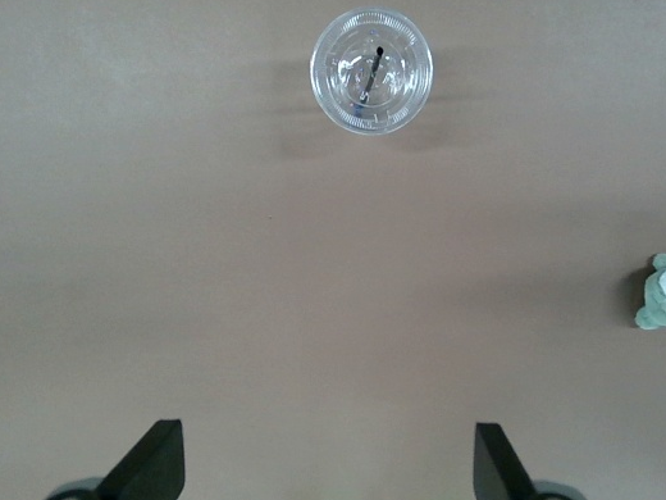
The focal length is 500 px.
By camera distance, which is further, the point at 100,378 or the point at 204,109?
the point at 100,378

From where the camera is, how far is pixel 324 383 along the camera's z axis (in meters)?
0.631

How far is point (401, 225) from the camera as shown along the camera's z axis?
572 millimetres

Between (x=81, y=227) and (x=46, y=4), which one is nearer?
(x=46, y=4)

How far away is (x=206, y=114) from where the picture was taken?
55.3 centimetres

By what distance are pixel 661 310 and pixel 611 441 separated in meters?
0.209

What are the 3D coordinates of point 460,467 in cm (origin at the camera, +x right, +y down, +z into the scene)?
(17.2, 29.4, 65.4)

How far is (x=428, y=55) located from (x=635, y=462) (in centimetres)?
61.0

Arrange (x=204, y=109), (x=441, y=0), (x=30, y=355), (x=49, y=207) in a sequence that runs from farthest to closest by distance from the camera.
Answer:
(x=30, y=355), (x=49, y=207), (x=204, y=109), (x=441, y=0)

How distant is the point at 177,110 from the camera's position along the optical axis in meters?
0.554

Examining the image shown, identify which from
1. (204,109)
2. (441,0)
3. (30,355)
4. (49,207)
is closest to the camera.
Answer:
(441,0)

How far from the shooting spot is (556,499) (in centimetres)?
10.2

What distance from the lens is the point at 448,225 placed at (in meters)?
0.569

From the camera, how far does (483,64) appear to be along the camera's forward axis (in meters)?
0.520

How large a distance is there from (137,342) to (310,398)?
22.7 centimetres

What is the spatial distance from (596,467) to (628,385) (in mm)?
128

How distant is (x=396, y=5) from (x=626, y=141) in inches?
11.60

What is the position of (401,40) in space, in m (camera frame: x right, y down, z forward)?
(0.053, -0.162, 0.382)

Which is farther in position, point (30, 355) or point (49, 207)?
point (30, 355)

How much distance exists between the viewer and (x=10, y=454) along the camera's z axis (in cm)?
68.6

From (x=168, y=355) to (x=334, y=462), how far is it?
25.9 centimetres

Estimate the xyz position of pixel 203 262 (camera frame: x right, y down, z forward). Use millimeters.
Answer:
(-153, 15, 599)

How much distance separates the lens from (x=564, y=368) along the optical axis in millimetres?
607
